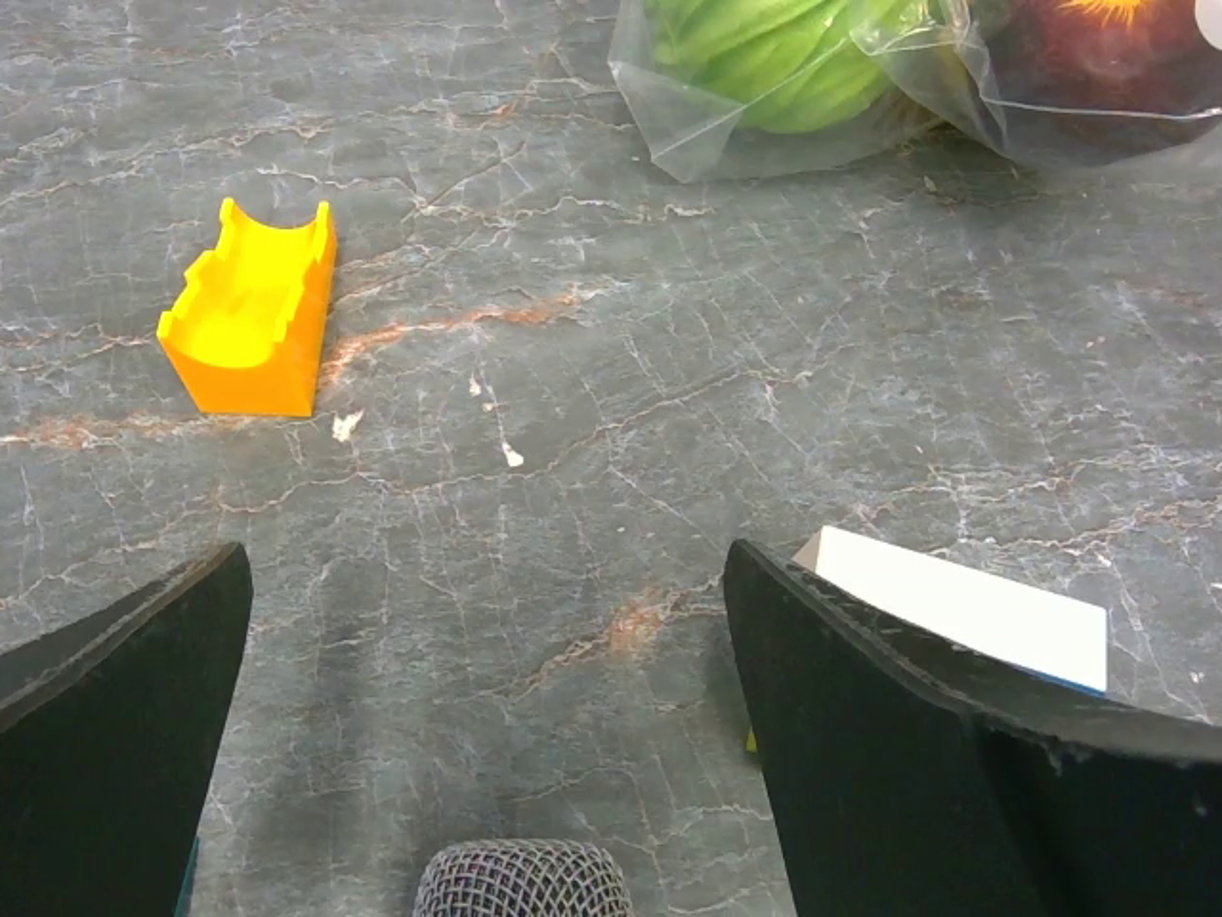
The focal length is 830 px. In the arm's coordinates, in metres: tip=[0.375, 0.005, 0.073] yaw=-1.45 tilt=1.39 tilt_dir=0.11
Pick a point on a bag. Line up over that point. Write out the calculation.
Bag: at (820, 85)
Going straight down, the gripper lands at: (486, 660)
Error right in the picture ≈ 0.095 m
Error up in the picture ≈ 0.150 m
Picture right, in the arm's axes = (cos(yaw), sin(yaw)) = (cos(-1.45), sin(-1.45)) = (0.121, -0.993)
Picture up, in the arm's axes = (-sin(yaw), cos(yaw)) = (0.993, 0.121)
Move = error right × picture right + error up × picture up = 0.095 × (0.121, -0.993) + 0.150 × (0.993, 0.121) = (0.160, -0.076) m
Goal = tip + move = (0.375, 0.005) + (0.160, -0.076) = (0.535, -0.071) m
Distance to move = √(0.160² + (-0.076)²) = 0.177 m
Lined up before the move (within 0.02 m)? 0.177 ≥ 0.02, so no
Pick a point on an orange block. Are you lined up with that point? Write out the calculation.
Orange block: at (247, 314)
Going straight down, the gripper lands at: (486, 660)
Error right in the picture ≈ -0.064 m
Error up in the picture ≈ 0.085 m
Picture right, in the arm's axes = (cos(yaw), sin(yaw)) = (cos(-1.45), sin(-1.45)) = (0.121, -0.993)
Picture up, in the arm's axes = (-sin(yaw), cos(yaw)) = (0.993, 0.121)
Move = error right × picture right + error up × picture up = -0.064 × (0.121, -0.993) + 0.085 × (0.993, 0.121) = (0.077, 0.074) m
Goal = tip + move = (0.375, 0.005) + (0.077, 0.074) = (0.452, 0.079) m
Distance to move = √(0.077² + 0.074²) = 0.107 m
Lined up (within 0.02 m)? 0.107 ≥ 0.02, so no
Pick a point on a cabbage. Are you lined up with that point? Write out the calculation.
Cabbage: at (764, 37)
Going straight down, the gripper lands at: (486, 660)
Error right in the picture ≈ 0.077 m
Error up in the picture ≈ 0.155 m
Picture right, in the arm's axes = (cos(yaw), sin(yaw)) = (cos(-1.45), sin(-1.45)) = (0.121, -0.993)
Picture up, in the arm's axes = (-sin(yaw), cos(yaw)) = (0.993, 0.121)
Move = error right × picture right + error up × picture up = 0.077 × (0.121, -0.993) + 0.155 × (0.993, 0.121) = (0.163, -0.058) m
Goal = tip + move = (0.375, 0.005) + (0.163, -0.058) = (0.538, -0.053) m
Distance to move = √(0.163² + (-0.058)²) = 0.173 m
Lined up (within 0.02 m)? 0.173 ≥ 0.02, so no
